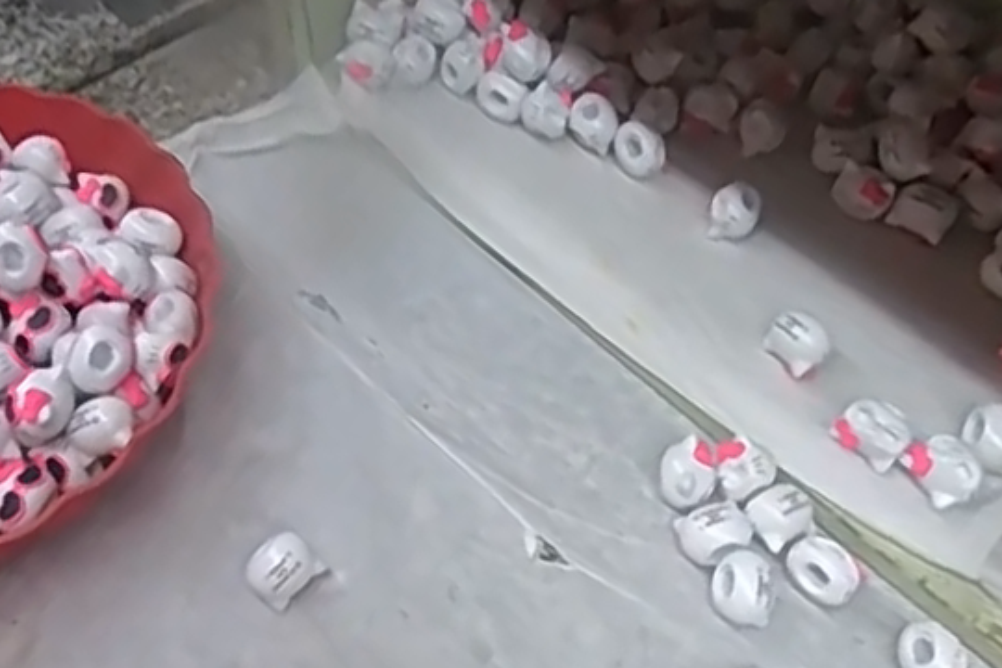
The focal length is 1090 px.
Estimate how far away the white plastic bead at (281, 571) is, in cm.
39.8
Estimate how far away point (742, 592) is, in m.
0.39
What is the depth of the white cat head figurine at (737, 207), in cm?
47.6
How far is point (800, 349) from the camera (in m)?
0.42
